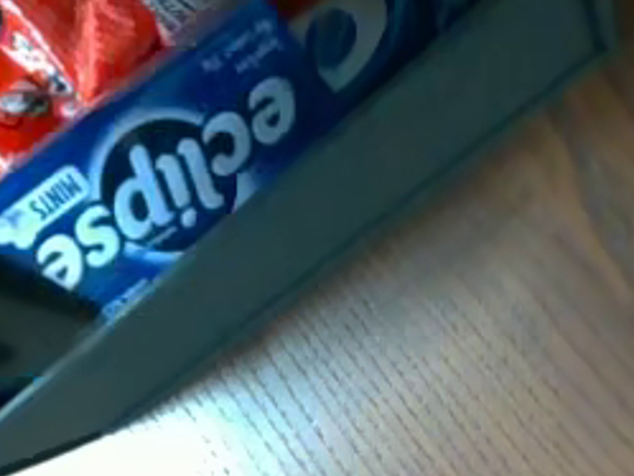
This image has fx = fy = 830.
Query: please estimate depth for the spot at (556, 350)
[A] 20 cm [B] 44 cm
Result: A
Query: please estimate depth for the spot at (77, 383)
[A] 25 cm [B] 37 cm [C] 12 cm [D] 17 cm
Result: D
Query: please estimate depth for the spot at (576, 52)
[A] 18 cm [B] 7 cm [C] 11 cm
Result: A
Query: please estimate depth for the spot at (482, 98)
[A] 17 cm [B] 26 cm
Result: A
